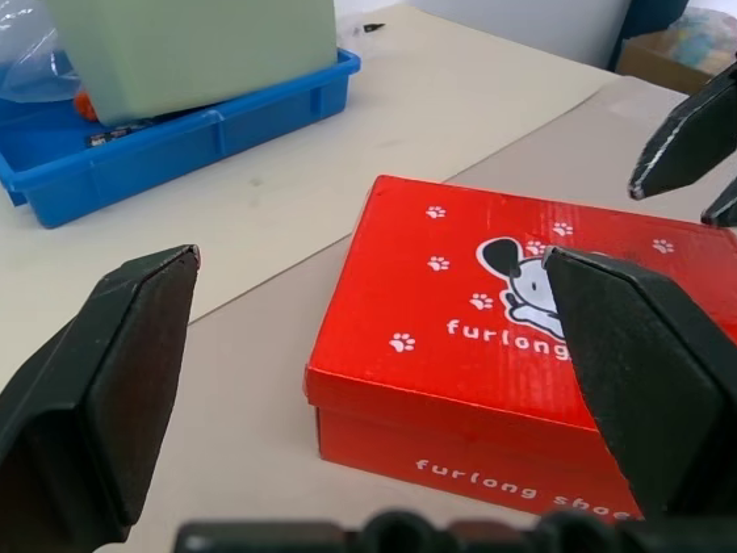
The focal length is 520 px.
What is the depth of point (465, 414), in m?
0.206
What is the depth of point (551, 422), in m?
0.195
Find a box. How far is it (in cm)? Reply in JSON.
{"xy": [461, 317], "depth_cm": 23.7}
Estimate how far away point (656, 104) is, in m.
0.599
